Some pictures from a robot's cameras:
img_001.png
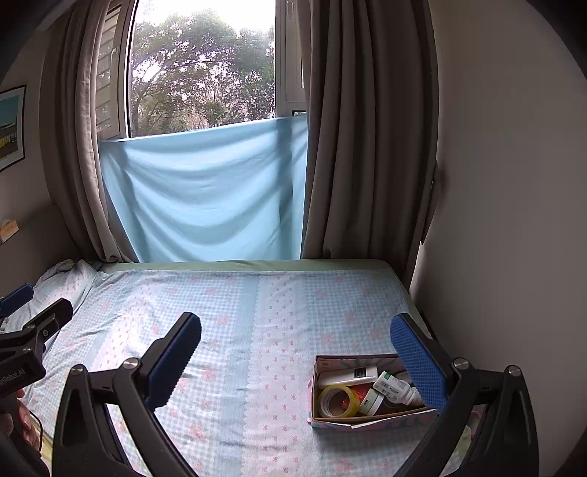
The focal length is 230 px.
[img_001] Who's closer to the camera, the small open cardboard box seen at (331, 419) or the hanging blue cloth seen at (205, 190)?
Going with the small open cardboard box.
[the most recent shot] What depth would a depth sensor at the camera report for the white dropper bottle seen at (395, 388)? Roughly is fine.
42 centimeters, roughly.
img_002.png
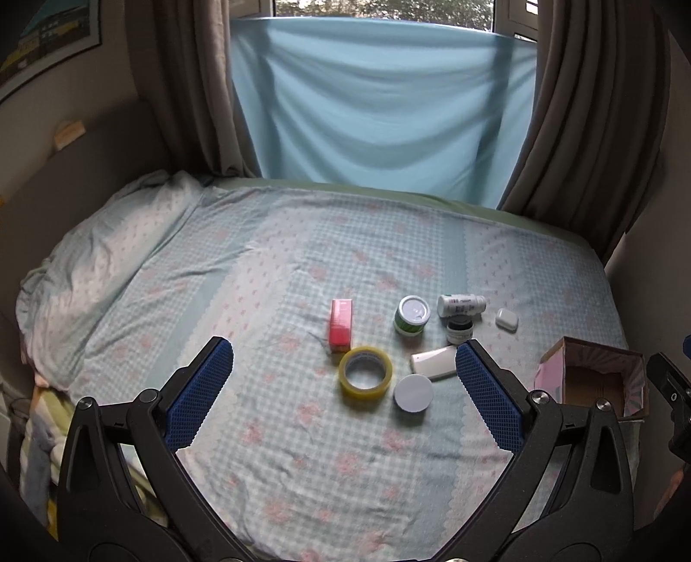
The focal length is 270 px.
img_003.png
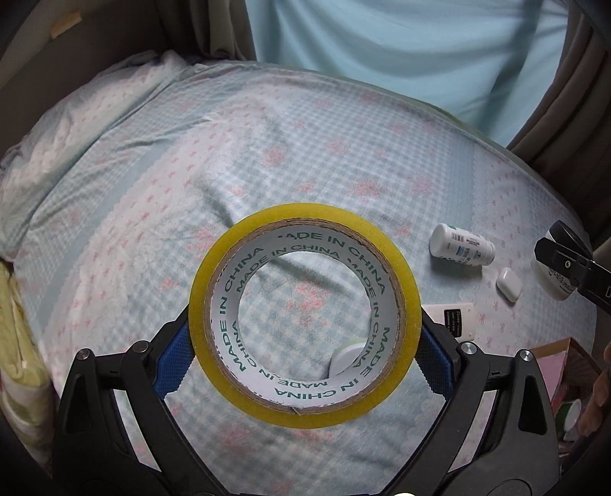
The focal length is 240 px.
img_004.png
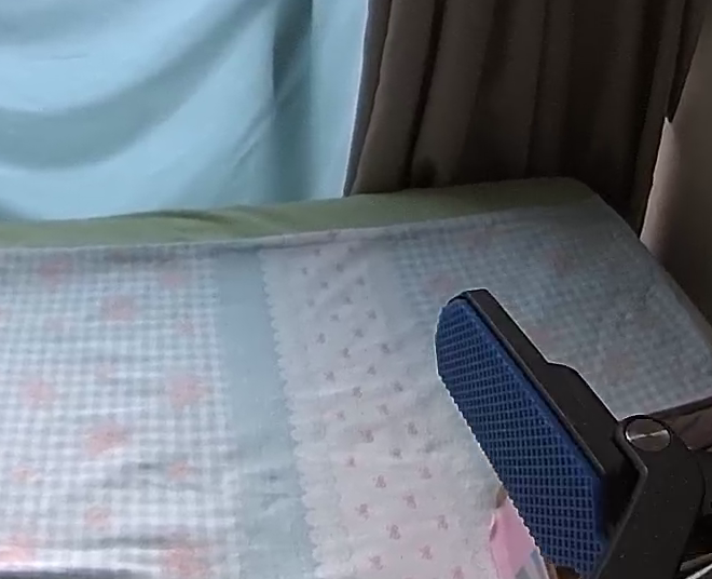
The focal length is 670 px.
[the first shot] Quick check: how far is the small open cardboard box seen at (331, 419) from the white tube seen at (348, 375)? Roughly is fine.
About 15 centimeters, straight-line.
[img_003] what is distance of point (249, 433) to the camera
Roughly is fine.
The camera is 21 centimeters from point (249, 433).
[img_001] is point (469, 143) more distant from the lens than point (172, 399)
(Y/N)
Y
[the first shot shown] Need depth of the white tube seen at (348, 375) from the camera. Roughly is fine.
Estimated at 51 centimeters.
